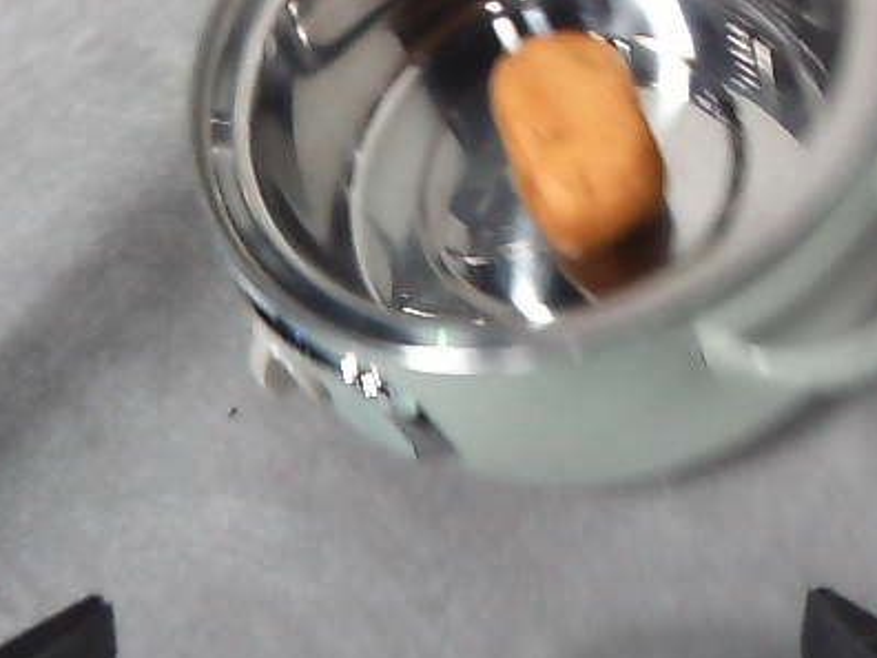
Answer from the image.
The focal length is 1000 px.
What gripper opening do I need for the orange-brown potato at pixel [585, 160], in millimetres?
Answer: 49 mm.
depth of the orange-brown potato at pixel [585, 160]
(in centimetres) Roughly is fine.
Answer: 34 cm.
